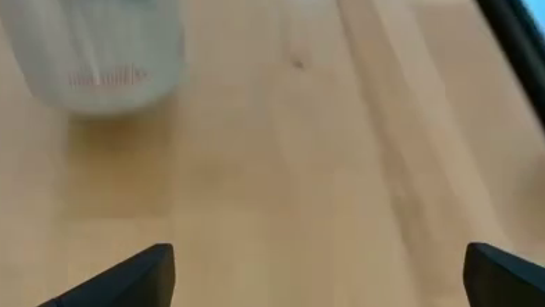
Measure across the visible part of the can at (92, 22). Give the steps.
Physical size ≈ 6.4 cm
Opposite edges: (2, 22), (180, 22)
Apparent size = 180 - 2 = 178 px
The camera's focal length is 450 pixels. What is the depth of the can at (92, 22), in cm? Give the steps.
Distance = focal length * physical size / apparent size = 450 * 6.4 / 178 = 16.2 cm
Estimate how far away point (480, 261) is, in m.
0.096
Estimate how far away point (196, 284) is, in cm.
17.3
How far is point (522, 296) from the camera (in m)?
0.083
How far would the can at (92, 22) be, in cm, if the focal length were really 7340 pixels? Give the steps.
Distance = focal length * physical size / apparent size = 7340 * 6.4 / 178 = 263.9 cm
